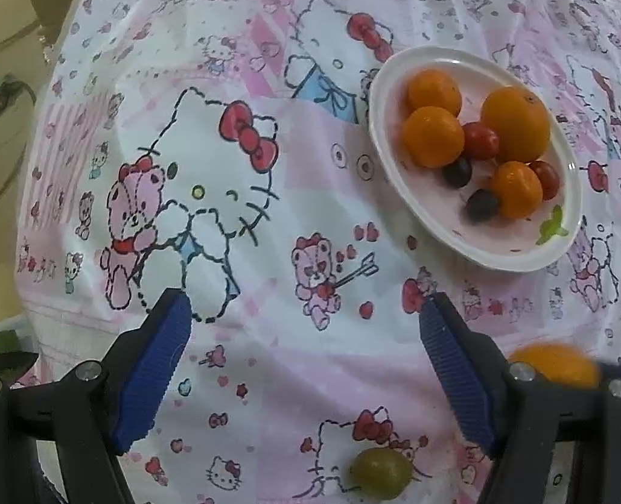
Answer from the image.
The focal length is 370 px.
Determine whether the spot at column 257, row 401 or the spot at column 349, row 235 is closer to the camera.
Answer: The spot at column 257, row 401.
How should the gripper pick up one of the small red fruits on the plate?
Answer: Close the fingers gently around its sides so that it isn't squashed.
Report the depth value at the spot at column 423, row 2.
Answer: 29.9cm.
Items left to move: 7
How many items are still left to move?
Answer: There are 7 items left to move.
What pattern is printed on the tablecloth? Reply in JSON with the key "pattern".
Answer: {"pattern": "cartoon cats with red bows, pink bears and hearts"}
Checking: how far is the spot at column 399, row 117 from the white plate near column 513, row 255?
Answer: 12.7cm.
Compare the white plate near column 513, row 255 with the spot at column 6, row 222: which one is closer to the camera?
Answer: The white plate near column 513, row 255.
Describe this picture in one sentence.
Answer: A gripper with two dark fingers with blue pads is above a table covered with a cartoon-print cloth, where a plate of orange, red and dark round fruits sits near a green round fruit and a blurry orange object.
